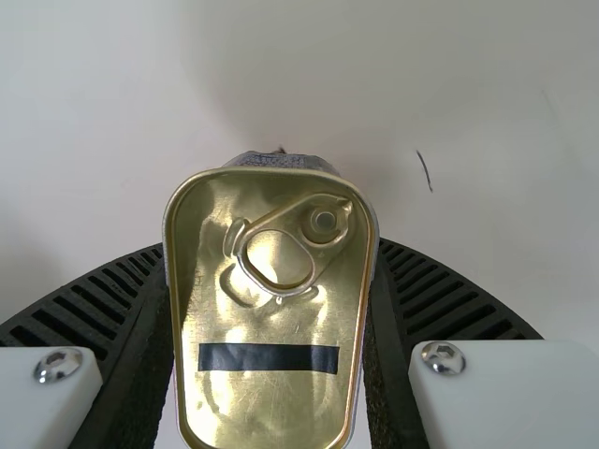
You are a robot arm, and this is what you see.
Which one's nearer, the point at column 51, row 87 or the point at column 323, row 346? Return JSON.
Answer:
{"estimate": "point at column 323, row 346"}
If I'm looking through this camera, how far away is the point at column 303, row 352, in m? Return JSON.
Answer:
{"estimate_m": 0.100}
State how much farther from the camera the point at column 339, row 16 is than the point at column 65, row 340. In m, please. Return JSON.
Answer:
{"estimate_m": 0.095}
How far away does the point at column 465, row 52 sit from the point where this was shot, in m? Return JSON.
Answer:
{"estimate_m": 0.172}
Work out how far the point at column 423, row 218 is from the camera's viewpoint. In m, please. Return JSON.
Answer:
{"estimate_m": 0.200}
